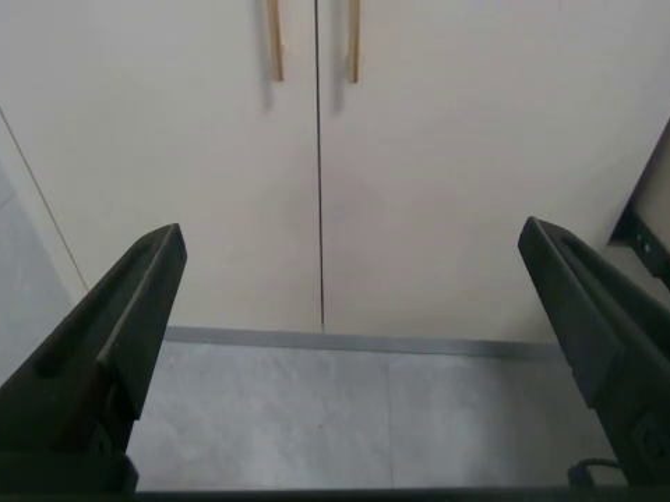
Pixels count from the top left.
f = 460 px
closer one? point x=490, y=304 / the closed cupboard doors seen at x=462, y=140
the closed cupboard doors seen at x=462, y=140
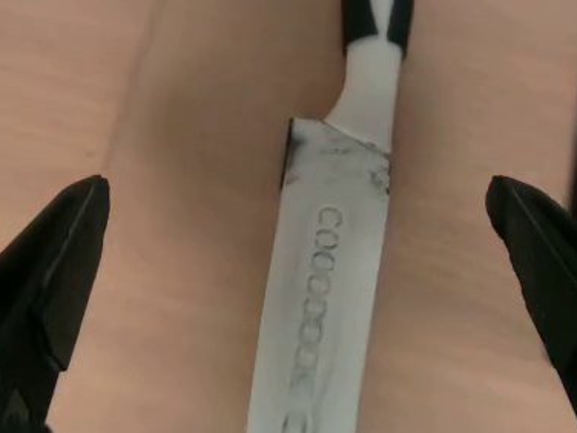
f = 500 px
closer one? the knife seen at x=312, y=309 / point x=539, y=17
the knife seen at x=312, y=309
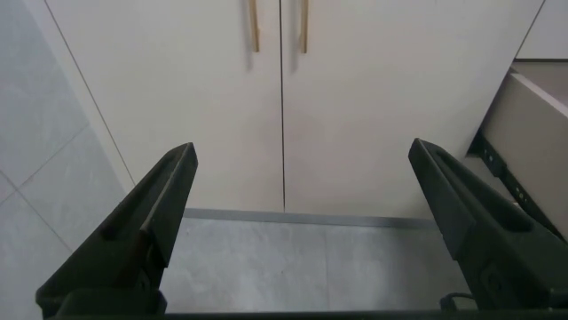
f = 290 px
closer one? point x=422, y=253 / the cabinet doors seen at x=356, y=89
the cabinet doors seen at x=356, y=89
